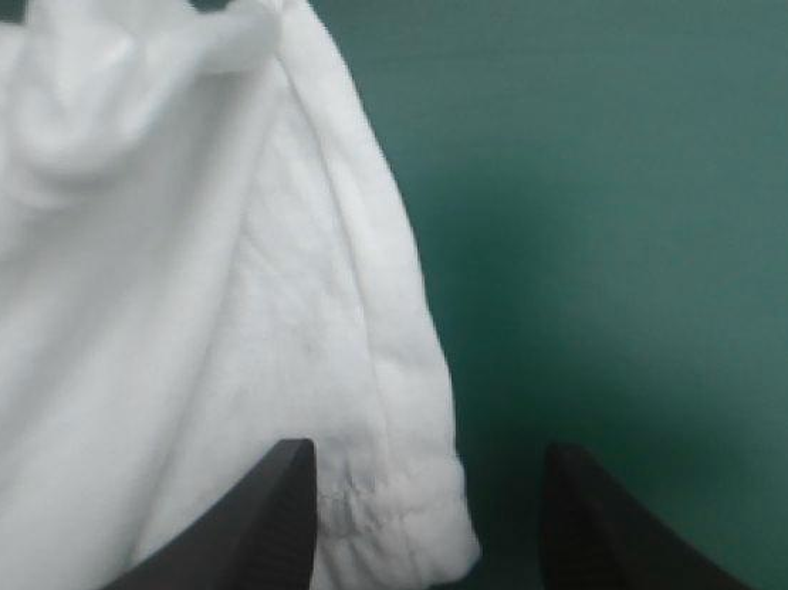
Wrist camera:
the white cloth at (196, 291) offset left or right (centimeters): left: 4
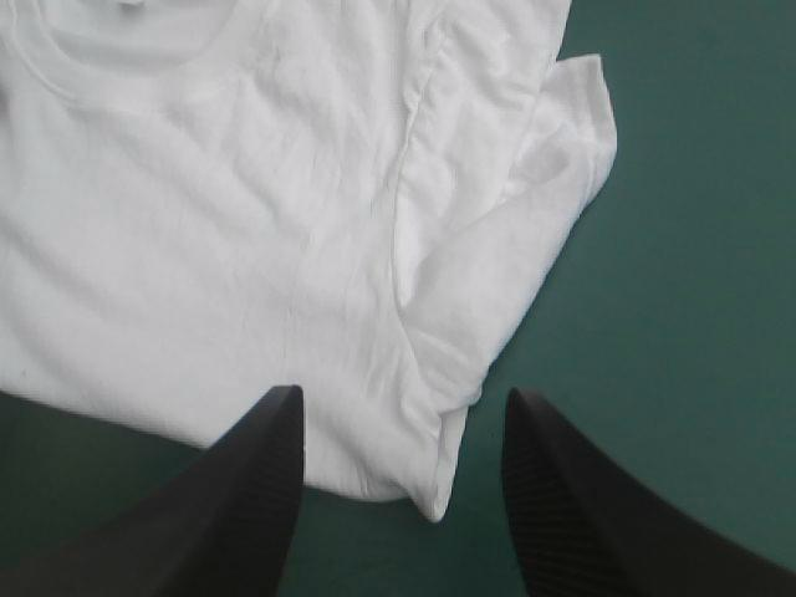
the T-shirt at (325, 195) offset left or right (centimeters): left: 4
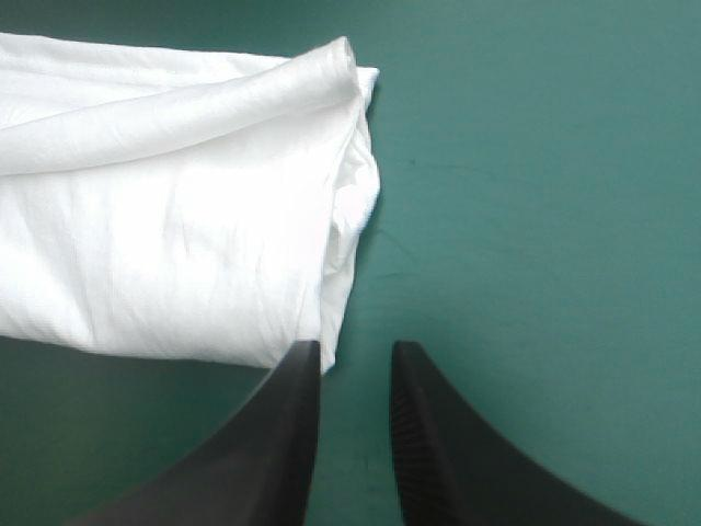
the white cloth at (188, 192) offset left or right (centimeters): left: 8
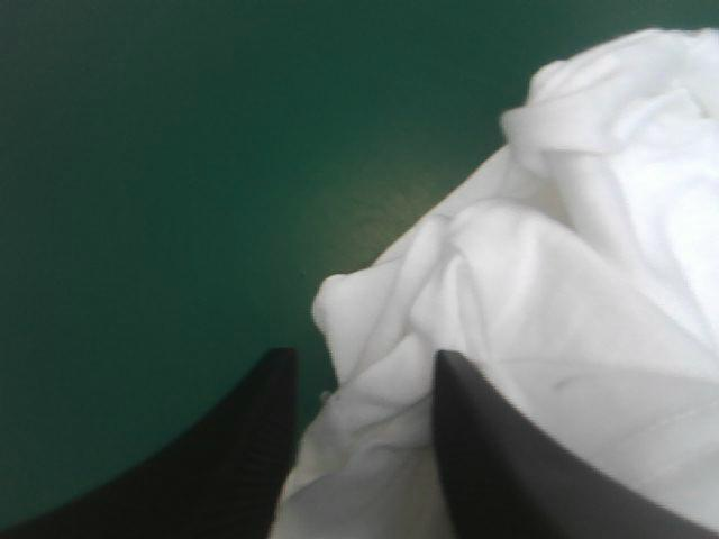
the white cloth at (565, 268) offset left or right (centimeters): right: 4
